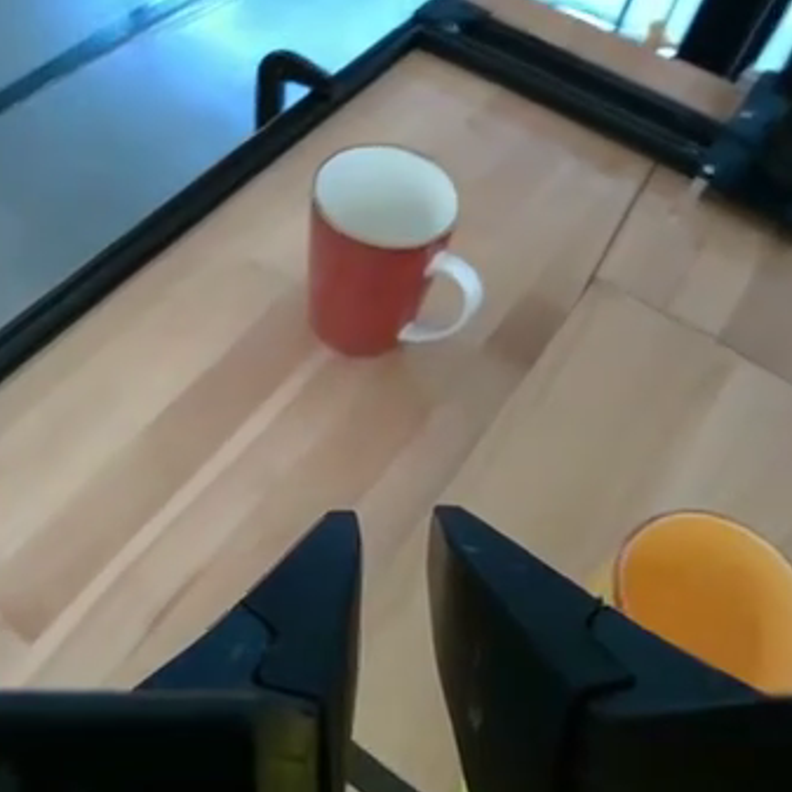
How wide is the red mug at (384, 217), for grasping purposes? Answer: 93 mm.
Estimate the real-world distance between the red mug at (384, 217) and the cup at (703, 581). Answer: 264 mm.
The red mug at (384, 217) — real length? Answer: 137 mm.
